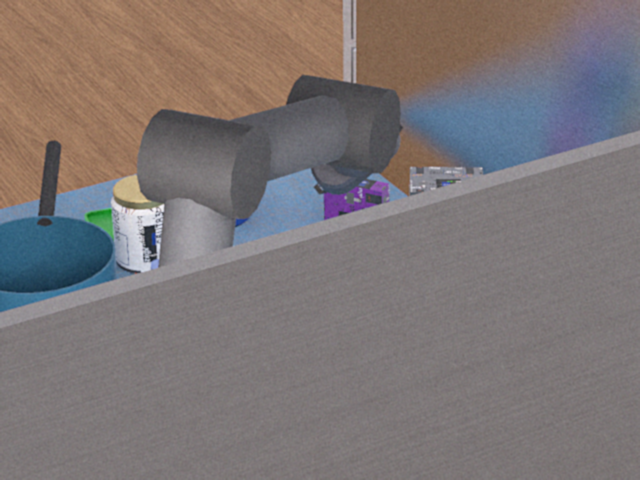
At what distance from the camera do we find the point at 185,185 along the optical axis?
184.7cm

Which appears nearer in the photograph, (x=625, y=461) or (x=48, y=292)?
(x=625, y=461)

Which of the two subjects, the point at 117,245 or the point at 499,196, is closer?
the point at 499,196

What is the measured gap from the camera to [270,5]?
5156 millimetres

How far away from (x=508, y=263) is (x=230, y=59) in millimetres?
3365

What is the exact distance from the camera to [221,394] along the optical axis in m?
1.437

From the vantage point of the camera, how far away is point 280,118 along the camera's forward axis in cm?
195.3

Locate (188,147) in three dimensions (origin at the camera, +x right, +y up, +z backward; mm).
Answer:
(-133, 94, -1843)

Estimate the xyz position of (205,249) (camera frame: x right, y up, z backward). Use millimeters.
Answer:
(-118, -10, -1871)

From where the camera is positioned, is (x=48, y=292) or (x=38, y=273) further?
(x=38, y=273)

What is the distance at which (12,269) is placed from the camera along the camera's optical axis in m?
2.441

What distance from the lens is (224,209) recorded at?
6.067 ft

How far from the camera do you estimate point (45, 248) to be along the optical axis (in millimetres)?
2442

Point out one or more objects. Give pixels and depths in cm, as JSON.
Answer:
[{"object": "jar", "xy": [135, 226], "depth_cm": 246.2}]

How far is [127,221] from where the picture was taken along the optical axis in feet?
8.078

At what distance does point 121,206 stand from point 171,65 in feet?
7.817

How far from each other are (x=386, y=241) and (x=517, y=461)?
306 millimetres

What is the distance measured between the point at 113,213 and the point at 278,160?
602 mm
